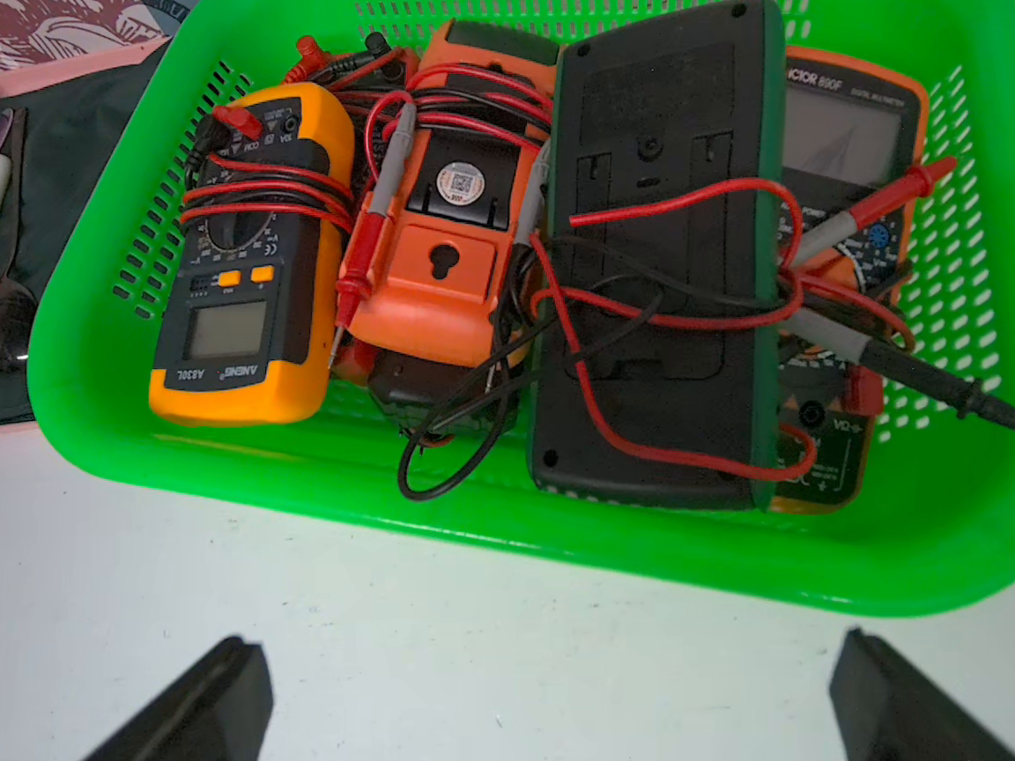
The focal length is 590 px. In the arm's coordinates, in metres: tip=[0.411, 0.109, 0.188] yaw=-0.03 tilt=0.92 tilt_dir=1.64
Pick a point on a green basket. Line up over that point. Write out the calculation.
Green basket: pixel (610, 554)
Spot straight below the gripper: (603, 648)
Gap right in the image ≈ 0.007 m
Gap up in the image ≈ 0.025 m
Image right, in the arm's axes = (cos(yaw), sin(yaw)) = (cos(-0.03), sin(-0.03)) = (1.000, -0.030)
Image up, in the arm's axes = (-sin(yaw), cos(yaw)) = (0.030, 1.000)
Move = gap right × image right + gap up × image up = 0.007 × (1.000, -0.030) + 0.025 × (0.030, 1.000) = (0.008, 0.025) m
New position = tip + move = (0.411, 0.109) + (0.008, 0.025) = (0.419, 0.134) m
Distance to move = √(0.008² + 0.025²) = 0.026 m
Lined up before moving (within 0.02 m)? 0.026 ≥ 0.02, so no
